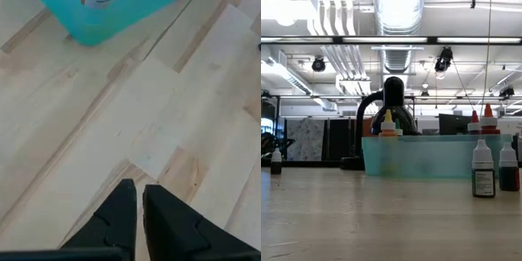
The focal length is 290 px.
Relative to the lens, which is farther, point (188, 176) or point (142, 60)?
point (142, 60)

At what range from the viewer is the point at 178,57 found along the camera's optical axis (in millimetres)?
360

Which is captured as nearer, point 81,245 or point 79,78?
point 81,245

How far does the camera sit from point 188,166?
31.1 cm

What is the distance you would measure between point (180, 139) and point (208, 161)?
4.0 centimetres

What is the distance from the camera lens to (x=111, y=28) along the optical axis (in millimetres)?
332

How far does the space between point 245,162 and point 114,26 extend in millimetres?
217

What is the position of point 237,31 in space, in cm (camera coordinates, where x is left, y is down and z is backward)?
(-14.6, -13.4, -40.1)

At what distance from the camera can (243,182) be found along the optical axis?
32.1cm

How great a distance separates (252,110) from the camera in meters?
0.36

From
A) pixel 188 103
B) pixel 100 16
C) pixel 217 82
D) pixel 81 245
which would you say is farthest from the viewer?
pixel 217 82

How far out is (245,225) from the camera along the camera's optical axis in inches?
11.93

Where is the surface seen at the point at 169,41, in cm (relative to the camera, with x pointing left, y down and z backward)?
(-4.8, -11.1, -36.4)

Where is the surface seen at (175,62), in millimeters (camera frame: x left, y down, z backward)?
(-54, -82, -355)

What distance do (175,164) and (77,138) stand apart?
0.11 m

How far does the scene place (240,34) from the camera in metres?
0.40

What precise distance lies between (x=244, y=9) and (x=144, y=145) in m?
0.27

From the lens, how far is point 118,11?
31.5cm

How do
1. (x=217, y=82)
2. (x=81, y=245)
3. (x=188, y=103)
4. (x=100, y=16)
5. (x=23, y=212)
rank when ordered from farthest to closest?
(x=217, y=82), (x=188, y=103), (x=100, y=16), (x=23, y=212), (x=81, y=245)

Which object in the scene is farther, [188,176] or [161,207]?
[188,176]

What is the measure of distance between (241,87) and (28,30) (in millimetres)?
266

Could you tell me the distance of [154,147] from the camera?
1.011 ft

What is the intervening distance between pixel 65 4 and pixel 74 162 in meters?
0.17
